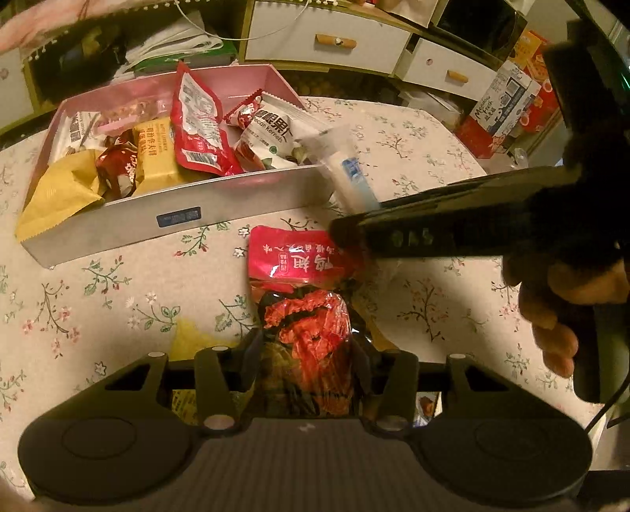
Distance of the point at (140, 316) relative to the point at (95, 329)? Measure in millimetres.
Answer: 35mm.
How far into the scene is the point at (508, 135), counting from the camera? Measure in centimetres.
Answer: 101.1cm.
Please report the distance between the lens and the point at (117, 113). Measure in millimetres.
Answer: 193mm.
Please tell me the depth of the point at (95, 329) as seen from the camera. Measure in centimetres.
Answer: 15.2cm.
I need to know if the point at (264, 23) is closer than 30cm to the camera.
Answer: Nope.
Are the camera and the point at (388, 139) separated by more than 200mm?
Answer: Yep.
